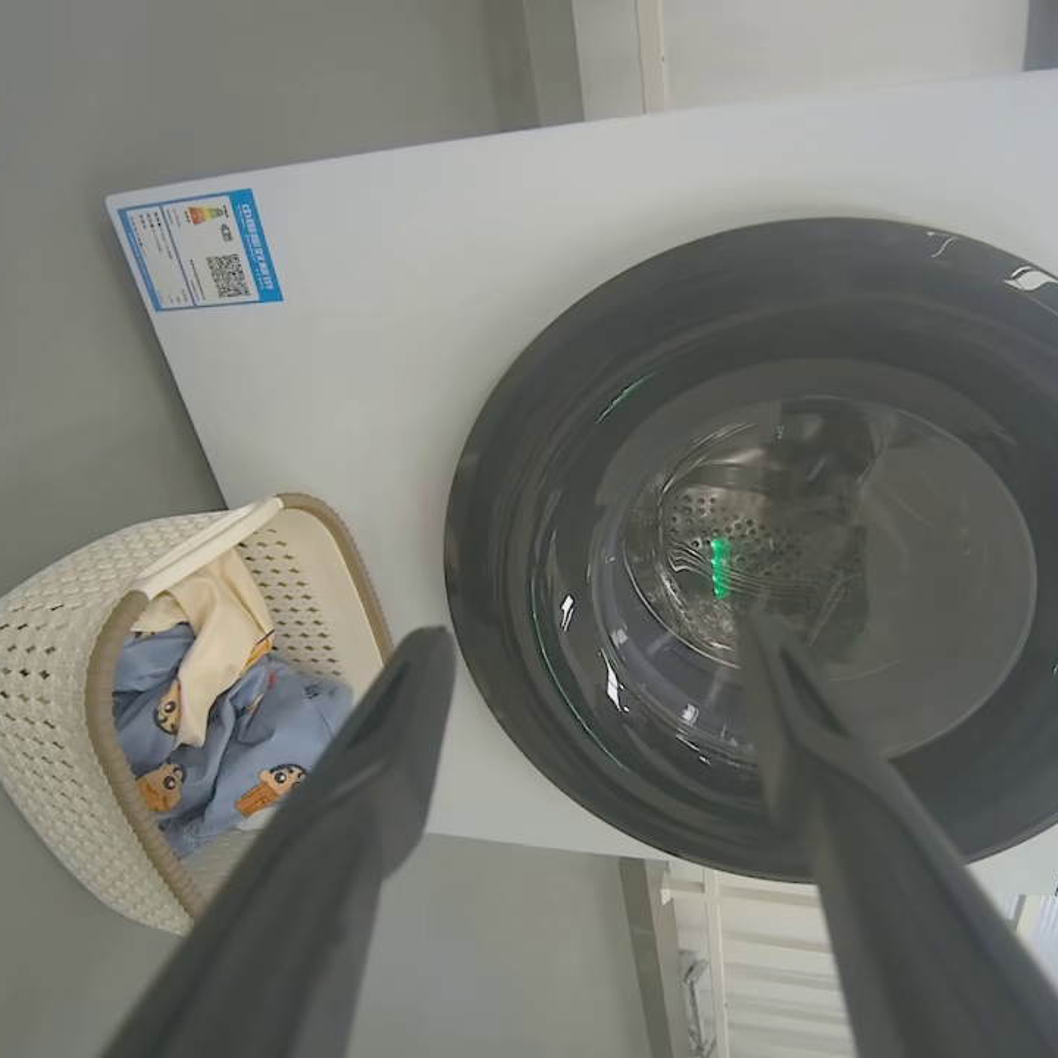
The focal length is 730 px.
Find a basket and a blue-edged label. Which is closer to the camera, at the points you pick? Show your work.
Basket: pixel (38, 651), depth ≈ 36.0 cm
Blue-edged label: pixel (196, 237), depth ≈ 45.7 cm
Compare the depths: 36.0 < 45.7
Closer: basket
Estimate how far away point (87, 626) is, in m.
0.357
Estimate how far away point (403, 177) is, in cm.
40.9
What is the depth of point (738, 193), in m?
0.375
